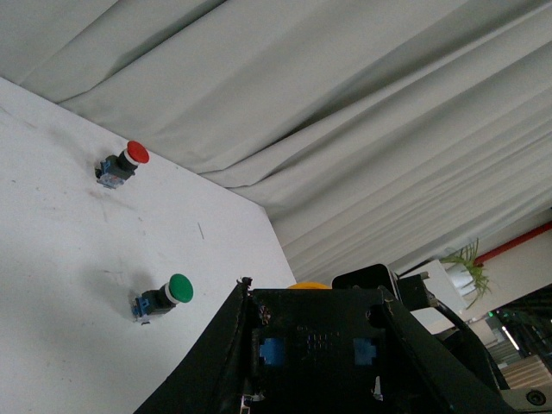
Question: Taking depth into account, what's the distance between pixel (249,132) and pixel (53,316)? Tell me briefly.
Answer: Measured in 3D, the distance from pixel (249,132) to pixel (53,316) is 47.3 cm.

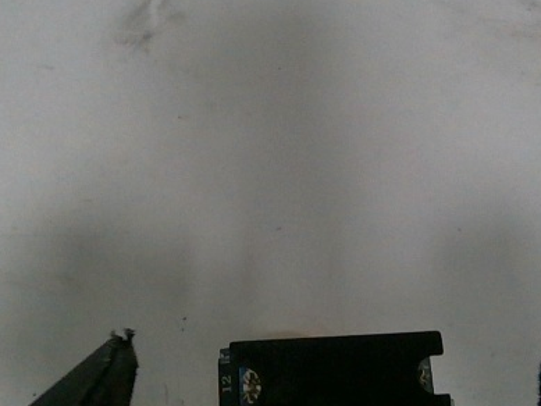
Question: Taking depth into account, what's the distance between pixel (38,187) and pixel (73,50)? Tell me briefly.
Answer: Measured in 3D, the distance from pixel (38,187) to pixel (73,50) is 4.8 cm.

